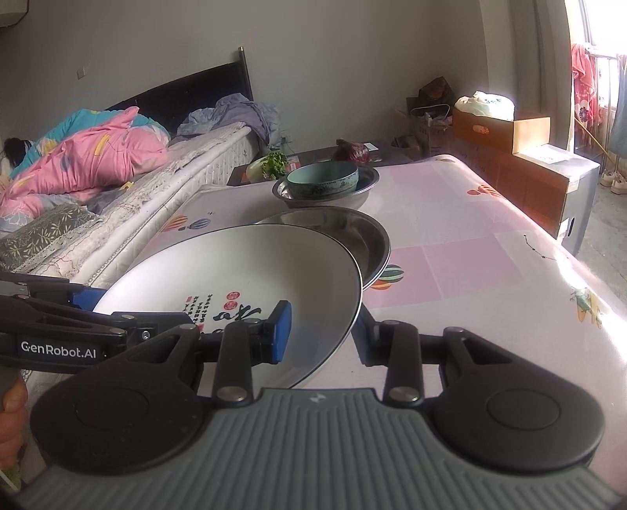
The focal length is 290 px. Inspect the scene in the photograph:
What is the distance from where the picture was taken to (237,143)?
1.40 metres

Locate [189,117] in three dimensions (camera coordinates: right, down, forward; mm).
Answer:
(-763, -731, 1524)

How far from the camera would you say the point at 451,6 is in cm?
118.6

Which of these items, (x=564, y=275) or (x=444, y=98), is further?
(x=444, y=98)

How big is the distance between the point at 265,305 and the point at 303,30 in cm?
197.3

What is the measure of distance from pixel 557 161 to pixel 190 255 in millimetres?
1110

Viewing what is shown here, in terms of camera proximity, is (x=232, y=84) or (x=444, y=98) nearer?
(x=444, y=98)

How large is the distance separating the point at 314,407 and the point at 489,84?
166.3 centimetres

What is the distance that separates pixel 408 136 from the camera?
178.3 cm

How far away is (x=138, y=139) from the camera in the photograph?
2.926 feet

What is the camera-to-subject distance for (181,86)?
1682mm

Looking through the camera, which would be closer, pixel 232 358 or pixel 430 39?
pixel 232 358

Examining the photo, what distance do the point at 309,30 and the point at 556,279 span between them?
1.95 metres

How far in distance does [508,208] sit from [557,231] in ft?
1.92

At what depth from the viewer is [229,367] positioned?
6.5 cm

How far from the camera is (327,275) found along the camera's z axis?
16.7 centimetres

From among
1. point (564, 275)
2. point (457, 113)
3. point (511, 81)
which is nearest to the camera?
point (564, 275)

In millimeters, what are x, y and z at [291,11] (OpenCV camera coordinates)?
(-169, -1497, 1485)

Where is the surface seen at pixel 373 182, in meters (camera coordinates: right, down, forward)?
(0.082, -0.084, 0.421)

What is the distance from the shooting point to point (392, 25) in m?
1.51

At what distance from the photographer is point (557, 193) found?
2.229ft

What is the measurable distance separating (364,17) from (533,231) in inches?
73.01

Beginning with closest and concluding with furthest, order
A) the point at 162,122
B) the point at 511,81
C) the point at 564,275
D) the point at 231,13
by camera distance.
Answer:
the point at 564,275
the point at 511,81
the point at 231,13
the point at 162,122
